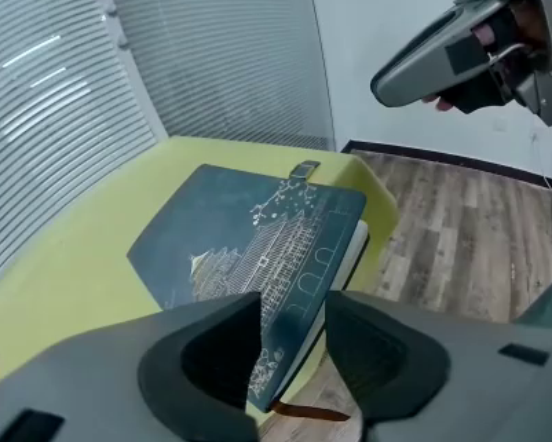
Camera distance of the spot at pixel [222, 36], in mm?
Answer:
Looks like 585 mm.
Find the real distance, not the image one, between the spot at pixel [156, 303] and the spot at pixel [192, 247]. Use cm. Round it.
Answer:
roughly 6 cm
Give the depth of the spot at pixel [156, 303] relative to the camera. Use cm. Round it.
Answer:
I'd estimate 16 cm.
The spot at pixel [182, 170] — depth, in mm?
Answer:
About 359 mm from the camera.
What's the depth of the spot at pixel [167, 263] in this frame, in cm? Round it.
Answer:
17 cm.
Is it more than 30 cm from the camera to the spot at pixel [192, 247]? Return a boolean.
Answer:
False
